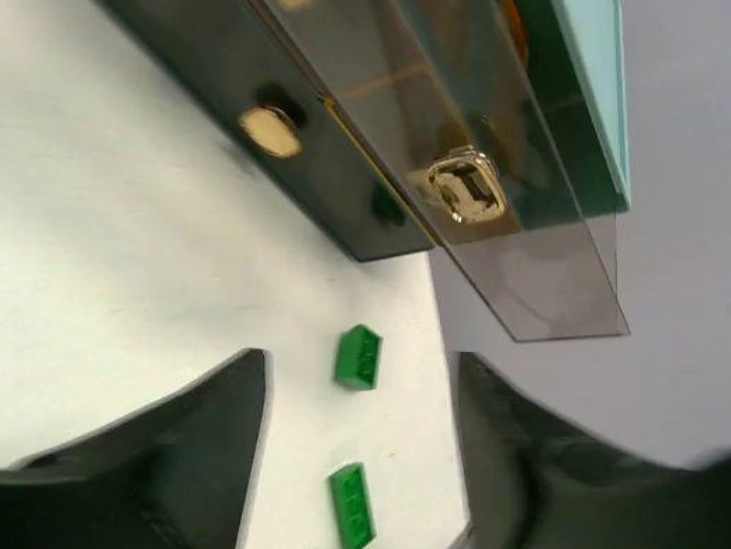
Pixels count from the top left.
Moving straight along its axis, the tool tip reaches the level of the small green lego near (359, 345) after 180 millimeters.
